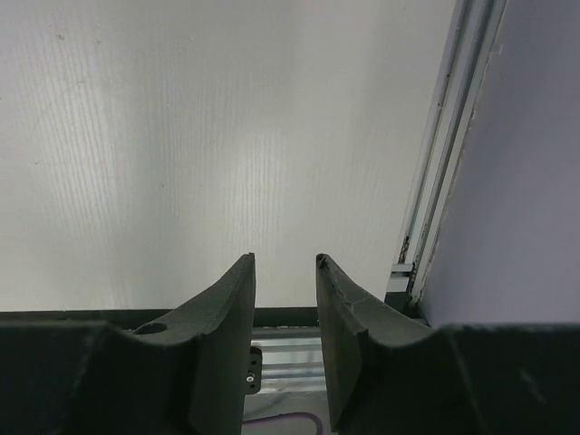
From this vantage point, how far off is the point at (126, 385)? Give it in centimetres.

The camera is 3.9 cm from the point at (126, 385).

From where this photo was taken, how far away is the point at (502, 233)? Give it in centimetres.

About 32.9 cm from the camera.

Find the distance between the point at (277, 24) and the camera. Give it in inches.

The camera is 10.6 in from the point at (277, 24).

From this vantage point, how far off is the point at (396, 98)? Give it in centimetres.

Roughly 30.6 cm.

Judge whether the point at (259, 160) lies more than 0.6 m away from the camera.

no

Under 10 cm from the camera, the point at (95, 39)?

no

